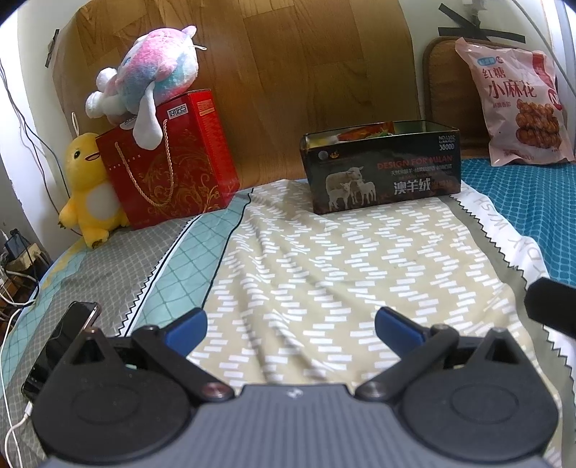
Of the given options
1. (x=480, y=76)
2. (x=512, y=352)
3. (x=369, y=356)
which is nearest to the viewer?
(x=512, y=352)

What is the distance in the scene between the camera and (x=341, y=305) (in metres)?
0.205

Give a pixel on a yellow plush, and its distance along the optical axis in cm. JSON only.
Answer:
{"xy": [88, 187], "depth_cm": 38.7}

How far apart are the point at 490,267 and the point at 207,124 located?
16.68 inches

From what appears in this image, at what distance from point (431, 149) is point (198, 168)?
33.8cm

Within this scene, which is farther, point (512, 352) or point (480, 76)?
point (480, 76)

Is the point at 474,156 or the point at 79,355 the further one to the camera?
the point at 474,156

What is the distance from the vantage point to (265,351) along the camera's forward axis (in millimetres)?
179

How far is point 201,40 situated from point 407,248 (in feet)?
1.567

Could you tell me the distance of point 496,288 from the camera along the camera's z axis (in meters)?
0.170

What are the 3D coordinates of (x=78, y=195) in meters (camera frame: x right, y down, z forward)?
(-0.420, -0.100, 0.386)

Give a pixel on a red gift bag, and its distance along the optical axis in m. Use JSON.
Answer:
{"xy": [169, 162], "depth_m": 0.370}

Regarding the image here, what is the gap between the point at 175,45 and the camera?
282 millimetres

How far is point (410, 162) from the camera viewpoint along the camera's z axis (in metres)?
0.289

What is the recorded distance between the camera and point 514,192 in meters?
0.263

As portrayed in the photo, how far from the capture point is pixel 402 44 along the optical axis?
0.326 m

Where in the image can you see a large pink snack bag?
(515, 108)

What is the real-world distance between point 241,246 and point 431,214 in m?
0.219

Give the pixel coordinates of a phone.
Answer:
(61, 346)

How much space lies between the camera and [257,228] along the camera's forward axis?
1.071 ft

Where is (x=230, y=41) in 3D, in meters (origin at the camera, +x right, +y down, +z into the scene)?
(-0.112, -0.356, 0.353)

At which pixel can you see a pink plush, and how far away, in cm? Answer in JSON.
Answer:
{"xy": [151, 83], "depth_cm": 28.1}
